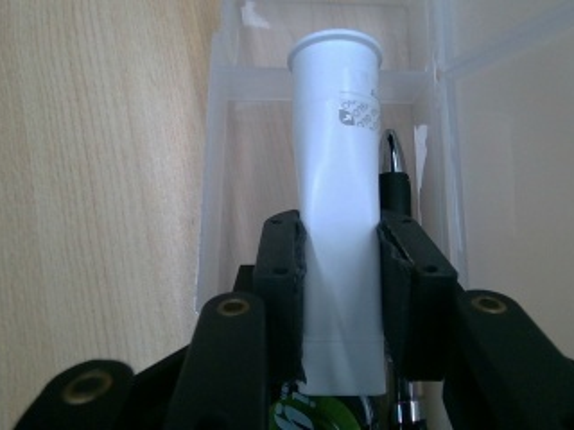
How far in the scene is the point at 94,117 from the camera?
5.55 inches

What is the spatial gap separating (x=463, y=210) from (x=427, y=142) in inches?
1.08

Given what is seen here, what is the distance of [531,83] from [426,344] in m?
0.12

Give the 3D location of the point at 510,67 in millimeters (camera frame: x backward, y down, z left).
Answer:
(-144, -56, -85)

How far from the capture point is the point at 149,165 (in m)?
0.14

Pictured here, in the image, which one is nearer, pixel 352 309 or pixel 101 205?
pixel 352 309

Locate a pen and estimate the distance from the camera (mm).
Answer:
(391,180), 111 mm

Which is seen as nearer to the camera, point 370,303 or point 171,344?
point 370,303

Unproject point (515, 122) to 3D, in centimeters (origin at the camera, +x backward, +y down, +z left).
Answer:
(-13.9, -3.4, -8.5)

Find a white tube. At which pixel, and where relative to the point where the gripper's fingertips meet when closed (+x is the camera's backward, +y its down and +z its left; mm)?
(338, 206), offset (19, -8, 2)

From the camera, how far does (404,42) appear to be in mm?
145

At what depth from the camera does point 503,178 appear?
13.6cm

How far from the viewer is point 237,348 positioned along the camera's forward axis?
0.06 metres

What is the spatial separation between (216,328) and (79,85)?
0.12m

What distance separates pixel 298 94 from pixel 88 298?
0.09 m

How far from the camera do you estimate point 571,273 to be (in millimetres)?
129

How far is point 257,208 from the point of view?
0.441 feet

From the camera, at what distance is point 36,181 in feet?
0.45
